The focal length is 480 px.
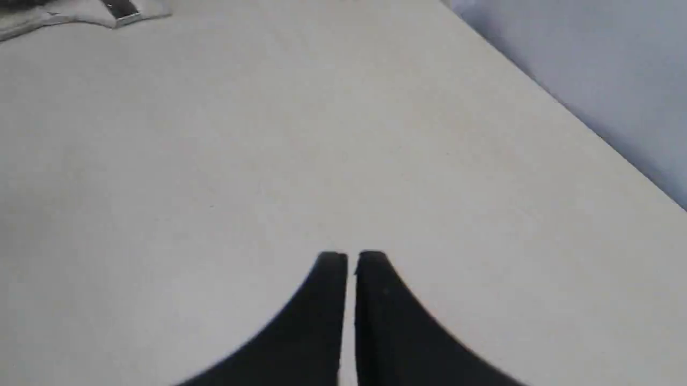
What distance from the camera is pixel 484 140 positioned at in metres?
0.588

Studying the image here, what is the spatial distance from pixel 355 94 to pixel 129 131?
25.6cm

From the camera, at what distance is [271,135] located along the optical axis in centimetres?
52.4

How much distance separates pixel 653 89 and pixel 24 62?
0.703 m

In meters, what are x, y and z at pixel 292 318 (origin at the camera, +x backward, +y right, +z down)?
(-0.083, -0.009, 0.024)

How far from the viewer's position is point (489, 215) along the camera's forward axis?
0.525 metres

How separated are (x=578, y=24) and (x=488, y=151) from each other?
0.199m

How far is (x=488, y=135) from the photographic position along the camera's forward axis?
59.4cm

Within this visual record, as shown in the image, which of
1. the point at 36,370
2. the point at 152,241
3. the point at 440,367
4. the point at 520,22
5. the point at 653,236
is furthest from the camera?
the point at 520,22

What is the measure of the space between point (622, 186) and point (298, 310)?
615mm

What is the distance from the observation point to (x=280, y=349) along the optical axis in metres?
0.072

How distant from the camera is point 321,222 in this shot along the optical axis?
0.476m

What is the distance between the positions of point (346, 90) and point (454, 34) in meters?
0.215

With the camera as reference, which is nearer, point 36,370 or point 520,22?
point 36,370

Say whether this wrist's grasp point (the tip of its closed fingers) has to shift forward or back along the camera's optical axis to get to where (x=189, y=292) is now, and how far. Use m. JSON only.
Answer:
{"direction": "forward", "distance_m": 0.290}

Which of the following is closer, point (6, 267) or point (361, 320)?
point (361, 320)

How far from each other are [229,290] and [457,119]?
1.135 feet

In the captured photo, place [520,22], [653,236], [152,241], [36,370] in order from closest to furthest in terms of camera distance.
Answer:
1. [36,370]
2. [152,241]
3. [653,236]
4. [520,22]

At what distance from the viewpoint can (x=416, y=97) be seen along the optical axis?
606 mm

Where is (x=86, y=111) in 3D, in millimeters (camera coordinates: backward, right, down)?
(-492, -262, -72)

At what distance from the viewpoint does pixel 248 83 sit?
559 mm

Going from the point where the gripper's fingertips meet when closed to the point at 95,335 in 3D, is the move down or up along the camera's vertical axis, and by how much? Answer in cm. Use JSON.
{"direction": "down", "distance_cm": 9.4}

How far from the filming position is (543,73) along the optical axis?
666 millimetres

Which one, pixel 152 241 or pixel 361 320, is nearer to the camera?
pixel 361 320

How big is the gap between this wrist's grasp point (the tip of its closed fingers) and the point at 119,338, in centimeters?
32.9

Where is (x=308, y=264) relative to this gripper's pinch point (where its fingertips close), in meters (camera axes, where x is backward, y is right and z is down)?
(-0.328, -0.035, 0.051)

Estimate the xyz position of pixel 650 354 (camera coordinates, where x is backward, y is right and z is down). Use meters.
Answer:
(-0.470, 0.299, 0.169)
